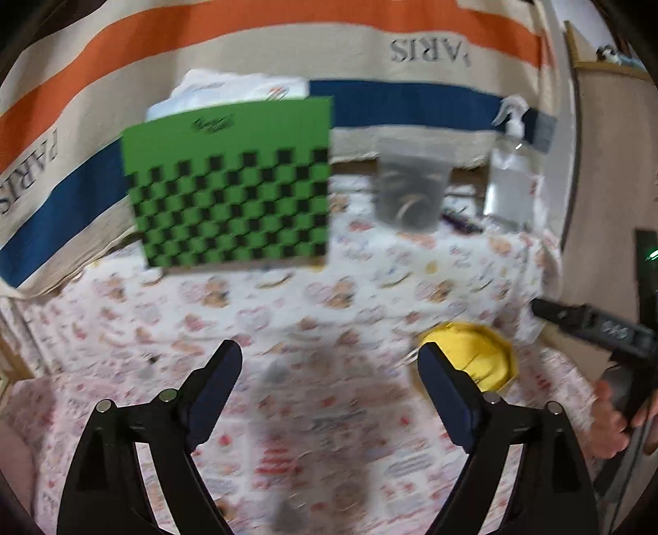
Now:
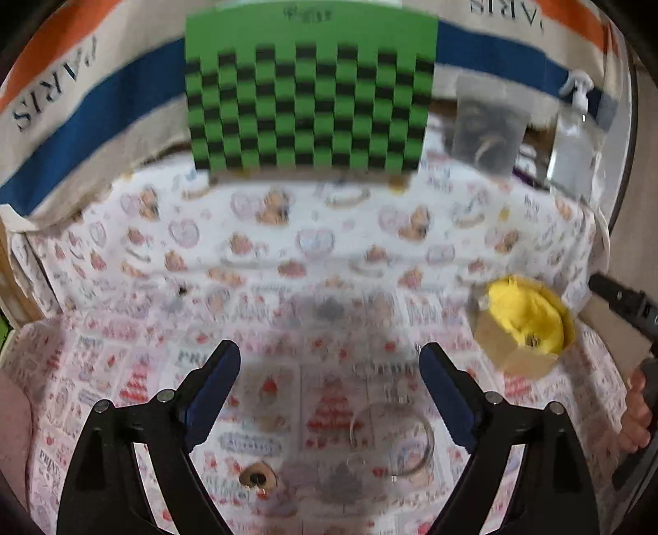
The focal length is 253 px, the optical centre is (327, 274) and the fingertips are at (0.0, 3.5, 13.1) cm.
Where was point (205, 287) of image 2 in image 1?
[170, 356]
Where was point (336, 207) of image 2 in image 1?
[266, 288]
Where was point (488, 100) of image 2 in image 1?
[406, 158]
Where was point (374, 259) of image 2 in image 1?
[308, 327]
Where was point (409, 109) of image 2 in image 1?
[311, 200]
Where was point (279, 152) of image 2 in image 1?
[208, 250]
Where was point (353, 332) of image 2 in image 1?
[294, 392]
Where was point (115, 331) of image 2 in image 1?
[100, 394]
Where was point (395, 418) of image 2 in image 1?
[331, 464]
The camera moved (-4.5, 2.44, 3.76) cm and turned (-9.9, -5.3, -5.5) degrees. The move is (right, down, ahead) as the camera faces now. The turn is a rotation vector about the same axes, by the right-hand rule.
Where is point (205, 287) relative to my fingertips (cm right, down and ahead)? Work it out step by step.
Match in image 1: (170, 356)
Lens distortion: too large to triangulate
Depth ≈ 26.7 cm
Right of the camera ≈ -14.1 cm
Down from the camera ≈ 1.4 cm
From the fingertips = (right, down, depth) − fingertips = (-14.1, 1.4, 26.7) − (0.0, 3.5, 13.1) = (-14.1, -2.1, 13.6) cm
Between the fingers? no
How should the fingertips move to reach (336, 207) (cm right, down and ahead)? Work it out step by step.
Match in image 1: (266, 288)
Lens distortion: small
Corrected for the turn = (266, 288) rotated by (9.9, 5.3, 5.5) degrees = (291, 240)
Disparity in x = 291 − 336 = -45 px
Pixels from centre = 291 − 327 = -36 px
Depth = (focal length × move right − pixels from centre × move ahead) / disparity = (253 × (-4.5) − (-36) × 3.76) / (-45) = (-1138.5 − (-135.36)) / (-45) = -1003.14 / (-45) = 22.3 cm
Right of the camera ≈ 0.8 cm
Down from the camera ≈ -6.1 cm
From the fingertips = (right, down, depth) − fingertips = (0.8, -6.1, 22.3) − (0.0, 3.5, 13.1) = (0.8, -9.6, 9.2) cm
Between the fingers? no
